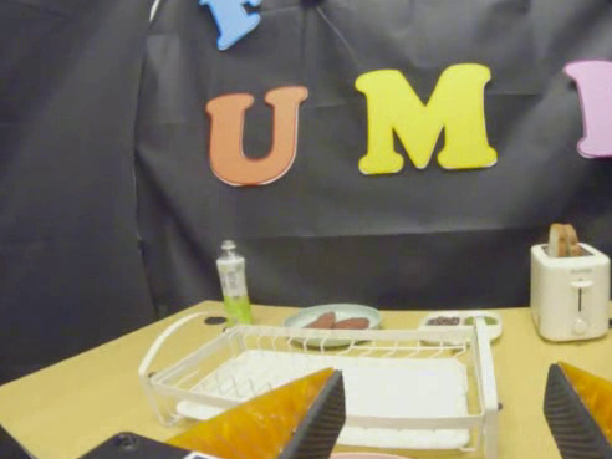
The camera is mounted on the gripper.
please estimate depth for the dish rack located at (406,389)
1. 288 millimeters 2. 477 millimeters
2
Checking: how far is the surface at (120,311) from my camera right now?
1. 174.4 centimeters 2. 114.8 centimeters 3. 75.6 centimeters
2
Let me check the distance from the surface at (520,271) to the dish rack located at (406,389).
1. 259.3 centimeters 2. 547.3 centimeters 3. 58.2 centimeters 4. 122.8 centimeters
3
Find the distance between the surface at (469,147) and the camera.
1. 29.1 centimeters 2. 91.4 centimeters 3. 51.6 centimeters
2
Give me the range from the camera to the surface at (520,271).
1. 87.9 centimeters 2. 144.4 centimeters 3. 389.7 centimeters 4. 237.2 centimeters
1
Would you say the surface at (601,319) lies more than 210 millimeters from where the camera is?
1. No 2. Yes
2
